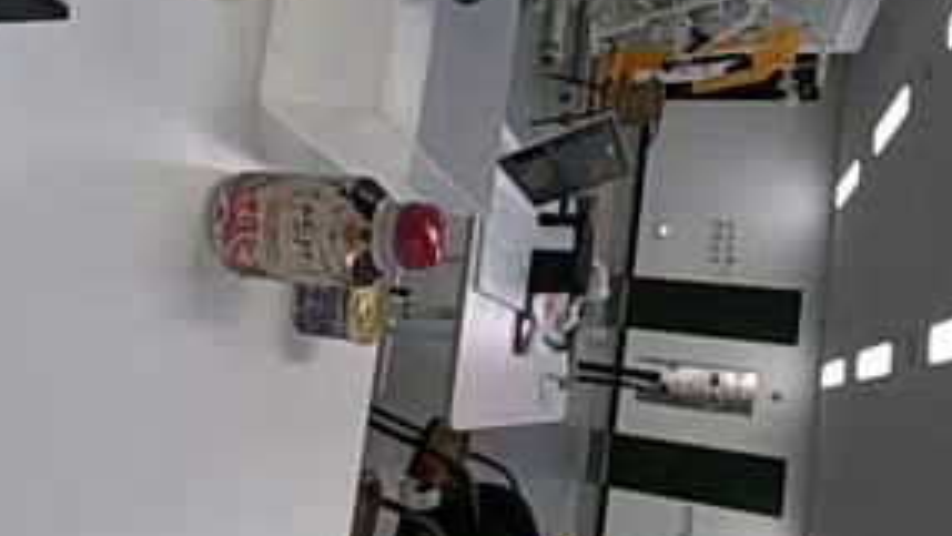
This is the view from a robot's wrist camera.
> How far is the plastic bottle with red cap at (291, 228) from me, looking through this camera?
0.400 m
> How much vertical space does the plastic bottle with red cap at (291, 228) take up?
0.129 m
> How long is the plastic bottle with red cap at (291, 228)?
0.138 m
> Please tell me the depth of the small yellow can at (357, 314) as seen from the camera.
0.515 m
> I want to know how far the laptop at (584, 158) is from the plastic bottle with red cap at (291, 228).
1.090 m
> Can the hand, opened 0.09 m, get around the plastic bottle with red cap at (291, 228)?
yep
